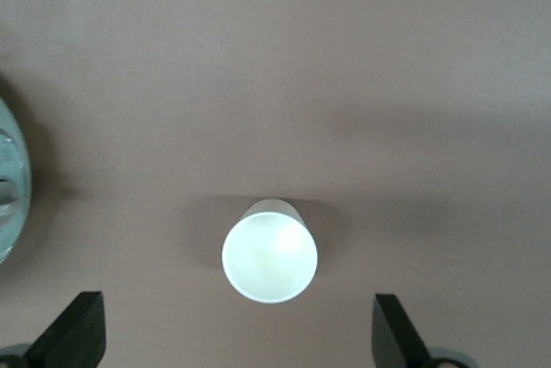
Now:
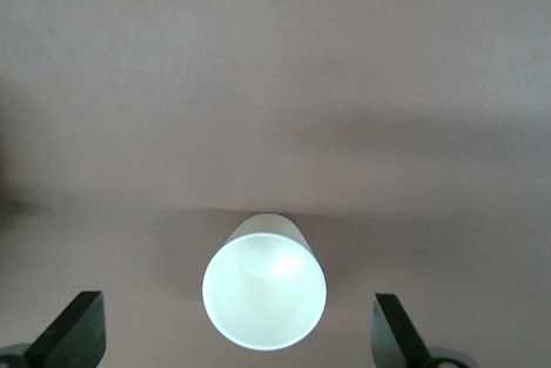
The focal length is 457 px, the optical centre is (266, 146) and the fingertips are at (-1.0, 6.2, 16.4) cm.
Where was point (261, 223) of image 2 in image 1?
[267, 206]
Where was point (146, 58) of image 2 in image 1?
[174, 71]
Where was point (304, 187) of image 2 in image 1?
[305, 175]
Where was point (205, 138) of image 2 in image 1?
[222, 135]
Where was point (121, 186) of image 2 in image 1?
[153, 176]
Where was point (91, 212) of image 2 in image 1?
[128, 197]
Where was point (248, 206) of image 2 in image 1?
[256, 192]
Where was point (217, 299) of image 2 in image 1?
[233, 265]
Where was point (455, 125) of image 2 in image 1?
[448, 116]
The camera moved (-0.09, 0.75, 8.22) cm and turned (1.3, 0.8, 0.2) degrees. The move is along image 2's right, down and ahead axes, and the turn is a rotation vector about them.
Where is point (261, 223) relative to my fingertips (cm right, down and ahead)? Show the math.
Same point in image 1: (267, 206)
Lens distortion: small
Without the rotation = (267, 206) rotated by (-1.3, -0.8, -0.2) degrees = (261, 217)
Parallax in y = 217 − 223 = -6 px, too small to triangulate
Depth ≈ 32.2 cm
Right of the camera = (x − centre x) × depth / focal length = (261 − 266) × 32.2 / 457 = -0.4 cm
Down from the camera = (y − centre y) × depth / focal length = (223 − 146) × 32.2 / 457 = 5.4 cm
Offset = (right, down, depth) − fingertips = (-0.4, 5.4, 32.2) − (-1.0, 6.2, 16.4) = (0.6, -0.8, 15.8) cm
Between the fingers? no
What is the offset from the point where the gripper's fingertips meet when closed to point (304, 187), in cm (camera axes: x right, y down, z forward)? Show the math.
Same point in image 1: (305, 175)
Lens distortion: small
Without the rotation = (305, 175) rotated by (-1.3, -0.8, -0.2) degrees = (299, 185)
Parallax in x = 299 − 304 = -5 px, too small to triangulate
Depth ≈ 36.0 cm
Right of the camera = (x − centre x) × depth / focal length = (304 − 266) × 36.0 / 457 = 3.0 cm
Down from the camera = (y − centre y) × depth / focal length = (187 − 146) × 36.0 / 457 = 3.2 cm
Offset = (right, down, depth) − fingertips = (3.0, 3.2, 36.0) − (-1.0, 6.2, 16.4) = (4.0, -3.0, 19.6) cm
Between the fingers? no
